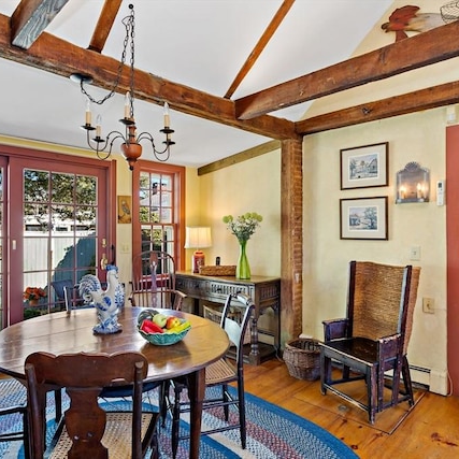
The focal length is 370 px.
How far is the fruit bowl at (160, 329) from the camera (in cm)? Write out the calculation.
Edges: (137, 317), (187, 333)
Real size ≈ 27.8 cm
Size in the image = √((187 − 137)² + (333 − 317)²) = 52 px
Distance from the camera = focal length × real size / size in the image = 370 × 27.8 / 52 = 197.8 cm
